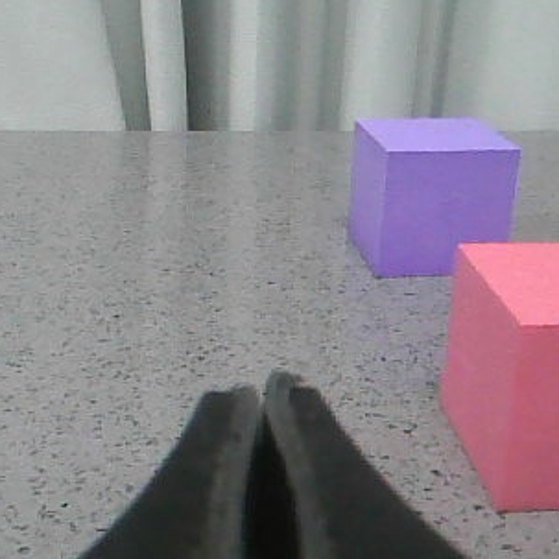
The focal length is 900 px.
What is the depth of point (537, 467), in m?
0.25
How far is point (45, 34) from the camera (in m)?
0.62
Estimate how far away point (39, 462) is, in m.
0.27
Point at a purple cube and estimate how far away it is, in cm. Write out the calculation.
Location: (434, 181)
Opposite edges: (351, 197), (513, 197)
Size in the image = 513 - 351 = 162 px
Real size ≈ 7.8 cm
Depth = focal length * real size / size in the image = 900 * 7.8 / 162 = 43.3 cm
